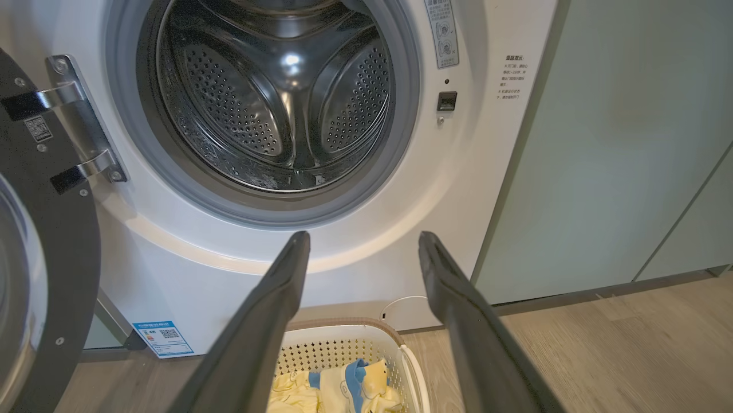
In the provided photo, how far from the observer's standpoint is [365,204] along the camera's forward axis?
407mm

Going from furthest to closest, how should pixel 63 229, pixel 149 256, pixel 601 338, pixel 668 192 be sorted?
pixel 601 338, pixel 668 192, pixel 149 256, pixel 63 229

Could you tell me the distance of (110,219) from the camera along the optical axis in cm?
34.2

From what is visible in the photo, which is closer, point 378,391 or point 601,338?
point 378,391

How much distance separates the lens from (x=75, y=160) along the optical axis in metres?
0.276

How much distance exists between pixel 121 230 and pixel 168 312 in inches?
7.04

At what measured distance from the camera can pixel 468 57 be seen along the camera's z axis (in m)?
0.306

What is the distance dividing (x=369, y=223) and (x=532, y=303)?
0.448 meters

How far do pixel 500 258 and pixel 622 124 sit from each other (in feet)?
0.874

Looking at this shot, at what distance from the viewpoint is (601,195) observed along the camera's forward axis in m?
0.443

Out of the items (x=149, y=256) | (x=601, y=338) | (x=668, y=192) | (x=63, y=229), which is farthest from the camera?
(x=601, y=338)

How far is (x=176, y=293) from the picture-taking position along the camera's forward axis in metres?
0.431

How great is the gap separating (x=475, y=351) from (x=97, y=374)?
0.810 meters

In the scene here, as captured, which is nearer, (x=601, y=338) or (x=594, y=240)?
(x=594, y=240)

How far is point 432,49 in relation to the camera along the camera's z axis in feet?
0.983

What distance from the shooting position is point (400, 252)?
44.5 cm

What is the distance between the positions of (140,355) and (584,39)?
36.26 inches

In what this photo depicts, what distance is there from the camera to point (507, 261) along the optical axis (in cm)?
50.0

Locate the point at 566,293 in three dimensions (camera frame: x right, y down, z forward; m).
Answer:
(0.443, 0.202, 0.608)

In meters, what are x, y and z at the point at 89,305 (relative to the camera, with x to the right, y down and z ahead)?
(-0.306, 0.114, 0.298)

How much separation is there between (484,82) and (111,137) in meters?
0.421

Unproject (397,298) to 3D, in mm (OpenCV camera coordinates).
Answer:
(58, 176, 514)

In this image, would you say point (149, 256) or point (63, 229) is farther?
point (149, 256)
